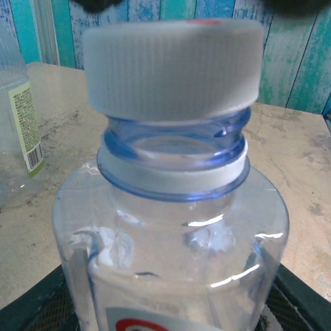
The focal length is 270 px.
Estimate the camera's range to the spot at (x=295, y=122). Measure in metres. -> roughly 0.51 metres
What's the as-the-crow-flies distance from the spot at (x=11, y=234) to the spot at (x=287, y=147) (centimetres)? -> roughly 39 centimetres
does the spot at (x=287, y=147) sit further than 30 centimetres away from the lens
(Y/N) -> Y
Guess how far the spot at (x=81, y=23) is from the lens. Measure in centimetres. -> roughly 69 centimetres
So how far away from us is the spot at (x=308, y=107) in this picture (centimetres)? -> roughly 61 centimetres
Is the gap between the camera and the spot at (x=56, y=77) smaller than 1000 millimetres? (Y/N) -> Y
